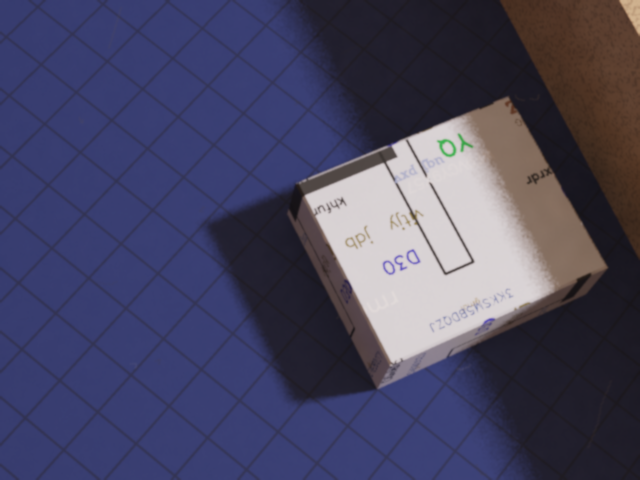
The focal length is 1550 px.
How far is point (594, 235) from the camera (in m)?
0.536
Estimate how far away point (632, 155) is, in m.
0.512
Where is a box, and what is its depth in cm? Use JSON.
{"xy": [443, 240], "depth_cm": 49.9}
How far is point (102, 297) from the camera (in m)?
0.507
